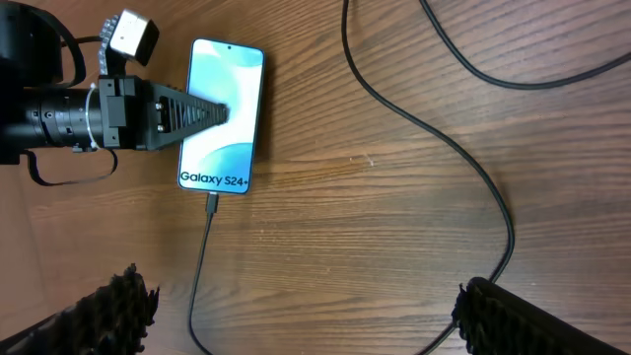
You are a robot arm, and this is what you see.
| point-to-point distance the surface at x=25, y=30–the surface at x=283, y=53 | 231mm |
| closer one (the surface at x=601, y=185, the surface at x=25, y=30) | the surface at x=601, y=185 |
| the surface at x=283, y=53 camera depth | 357mm |
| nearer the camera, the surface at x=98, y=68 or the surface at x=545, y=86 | the surface at x=545, y=86 |
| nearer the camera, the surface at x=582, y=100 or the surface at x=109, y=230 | the surface at x=582, y=100 |
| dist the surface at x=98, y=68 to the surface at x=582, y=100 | 651mm |
